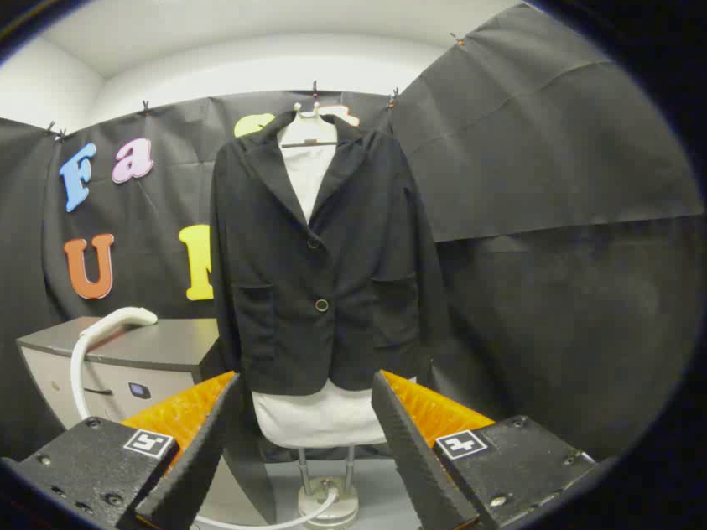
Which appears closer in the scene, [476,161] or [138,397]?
[138,397]

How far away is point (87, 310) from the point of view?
0.69 metres

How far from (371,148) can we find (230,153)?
30.4cm

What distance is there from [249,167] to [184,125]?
715mm

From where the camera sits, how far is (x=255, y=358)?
0.45 metres

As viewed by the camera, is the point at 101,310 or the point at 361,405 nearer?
the point at 361,405

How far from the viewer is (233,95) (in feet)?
2.78

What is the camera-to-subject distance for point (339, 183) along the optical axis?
0.49m

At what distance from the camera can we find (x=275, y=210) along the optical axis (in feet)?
1.57

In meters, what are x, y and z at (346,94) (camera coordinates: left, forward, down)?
(-0.007, 1.010, -0.908)

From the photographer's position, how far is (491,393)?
667 mm

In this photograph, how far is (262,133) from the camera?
1.599 feet

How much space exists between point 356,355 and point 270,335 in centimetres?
16.4

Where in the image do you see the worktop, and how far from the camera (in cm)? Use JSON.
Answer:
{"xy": [164, 346], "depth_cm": 37.9}

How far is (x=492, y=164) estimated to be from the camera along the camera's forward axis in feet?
1.98

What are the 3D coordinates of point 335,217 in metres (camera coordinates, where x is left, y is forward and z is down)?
(0.032, 0.500, -0.102)

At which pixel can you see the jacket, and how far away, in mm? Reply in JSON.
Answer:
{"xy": [318, 258], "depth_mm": 487}

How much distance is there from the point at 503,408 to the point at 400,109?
1323 mm

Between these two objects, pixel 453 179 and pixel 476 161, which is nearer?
pixel 476 161
